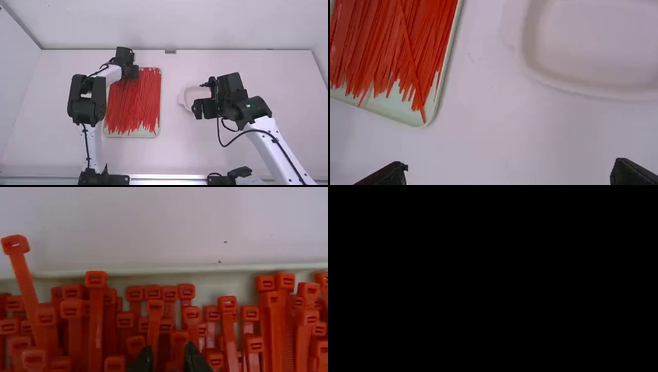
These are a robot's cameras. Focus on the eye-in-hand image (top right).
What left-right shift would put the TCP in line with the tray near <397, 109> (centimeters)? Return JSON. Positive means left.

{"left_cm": 18.5}

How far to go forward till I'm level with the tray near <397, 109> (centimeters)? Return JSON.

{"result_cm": 23.9}

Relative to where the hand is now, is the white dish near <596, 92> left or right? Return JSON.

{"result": "right"}

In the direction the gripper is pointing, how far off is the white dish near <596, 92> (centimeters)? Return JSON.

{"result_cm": 15.1}

